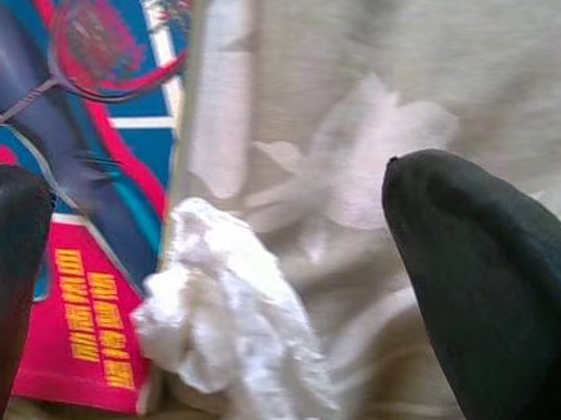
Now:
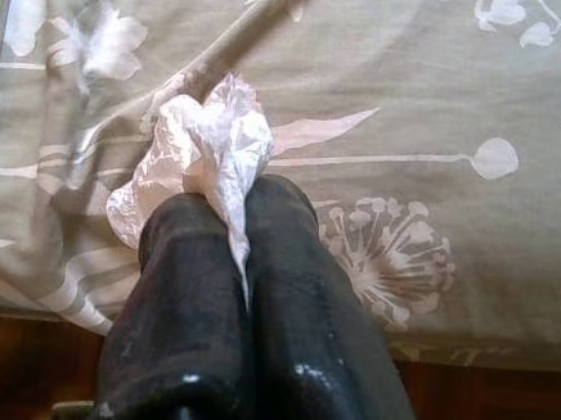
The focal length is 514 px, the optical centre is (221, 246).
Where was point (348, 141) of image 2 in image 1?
out of view
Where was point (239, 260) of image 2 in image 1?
moved
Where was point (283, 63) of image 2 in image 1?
out of view
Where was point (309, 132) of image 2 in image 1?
out of view
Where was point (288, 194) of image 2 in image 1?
moved
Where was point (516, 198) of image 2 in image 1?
out of view
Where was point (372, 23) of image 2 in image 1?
out of view
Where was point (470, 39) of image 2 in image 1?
out of view
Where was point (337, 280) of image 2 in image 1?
on the gripper
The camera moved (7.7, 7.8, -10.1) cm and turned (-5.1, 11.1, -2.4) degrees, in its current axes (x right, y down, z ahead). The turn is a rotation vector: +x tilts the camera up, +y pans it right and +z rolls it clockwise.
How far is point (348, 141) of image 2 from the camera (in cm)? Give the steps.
Match in image 1: out of view, so can't triangulate
Depth ≈ 21.8 cm
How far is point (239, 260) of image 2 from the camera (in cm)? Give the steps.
Match in image 1: it moved, so can't triangulate
Depth ≈ 6.5 cm
